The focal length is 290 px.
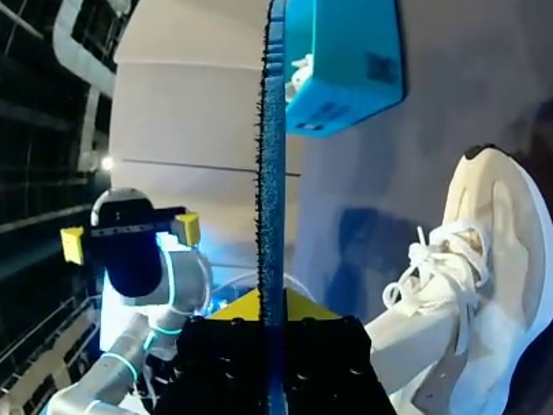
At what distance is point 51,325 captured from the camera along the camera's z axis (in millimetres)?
4557

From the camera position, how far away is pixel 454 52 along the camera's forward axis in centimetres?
24.8

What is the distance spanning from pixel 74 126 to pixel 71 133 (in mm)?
157

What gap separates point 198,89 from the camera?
1.704 m

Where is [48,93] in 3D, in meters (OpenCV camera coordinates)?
(-4.277, -2.021, 3.794)

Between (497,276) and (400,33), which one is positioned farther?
(400,33)

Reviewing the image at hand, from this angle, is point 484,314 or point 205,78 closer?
point 484,314

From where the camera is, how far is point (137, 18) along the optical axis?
157.7cm

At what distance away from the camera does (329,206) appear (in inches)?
25.91

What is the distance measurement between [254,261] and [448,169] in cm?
195.4

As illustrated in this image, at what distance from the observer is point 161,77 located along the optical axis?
1640mm

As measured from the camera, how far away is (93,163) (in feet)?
18.328

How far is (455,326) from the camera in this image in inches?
5.50

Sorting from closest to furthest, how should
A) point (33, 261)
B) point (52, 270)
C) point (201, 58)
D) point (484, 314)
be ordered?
point (484, 314), point (201, 58), point (33, 261), point (52, 270)

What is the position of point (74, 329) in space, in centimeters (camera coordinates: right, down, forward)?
(-476.3, 302.9, 515.9)

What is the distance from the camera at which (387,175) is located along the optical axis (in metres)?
0.413

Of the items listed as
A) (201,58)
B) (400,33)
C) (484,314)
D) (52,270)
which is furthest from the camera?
(52,270)

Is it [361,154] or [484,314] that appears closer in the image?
[484,314]

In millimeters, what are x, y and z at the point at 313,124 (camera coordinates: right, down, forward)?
(78, -172, 580)

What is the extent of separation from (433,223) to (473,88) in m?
0.160

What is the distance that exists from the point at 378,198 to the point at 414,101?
6.43 inches

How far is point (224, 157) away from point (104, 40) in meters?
5.564

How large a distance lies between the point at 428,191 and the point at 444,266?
171 millimetres
